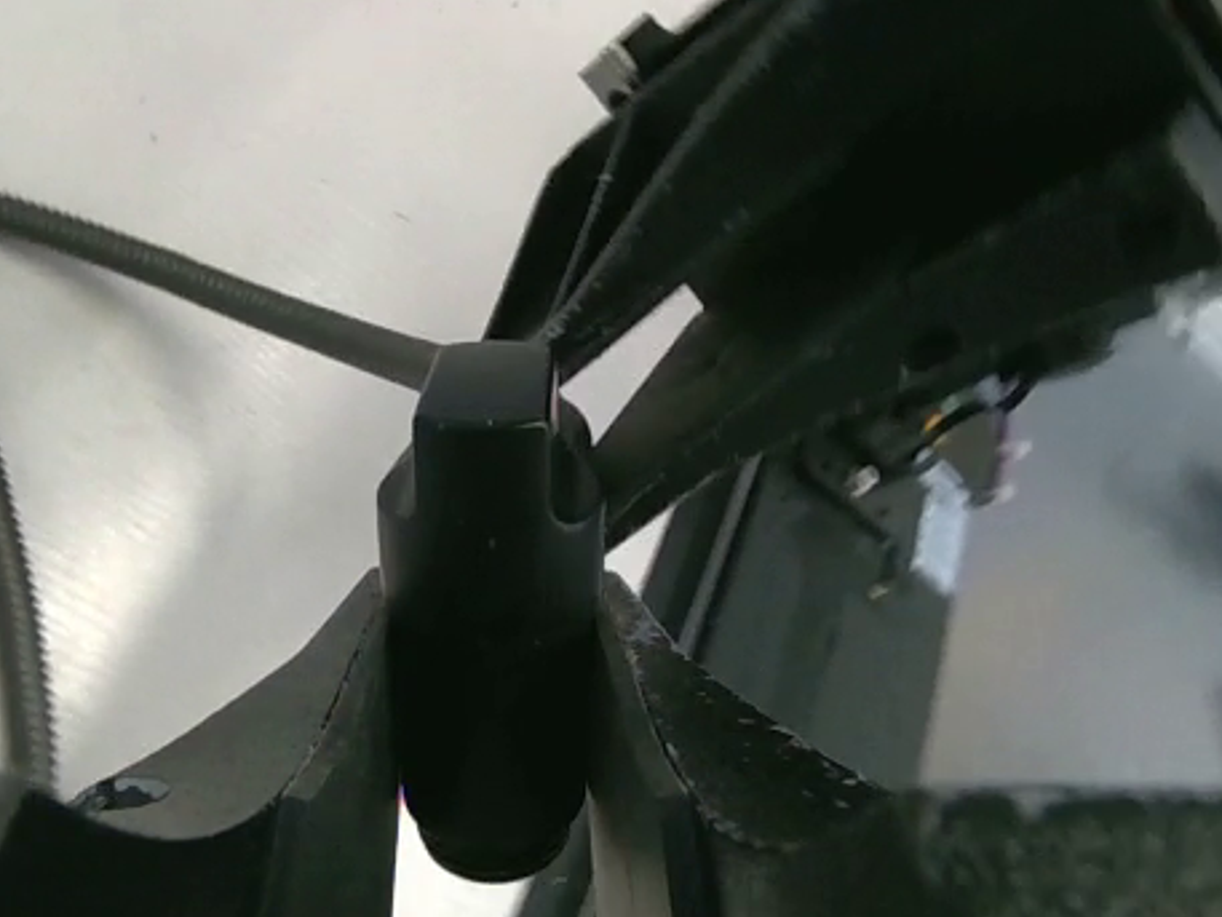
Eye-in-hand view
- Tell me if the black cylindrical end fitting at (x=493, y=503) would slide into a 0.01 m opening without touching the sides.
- No.
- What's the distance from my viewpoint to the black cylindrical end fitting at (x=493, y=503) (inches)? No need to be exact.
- Estimated at 4 in.
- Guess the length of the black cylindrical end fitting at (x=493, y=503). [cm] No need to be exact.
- It's 6 cm long.
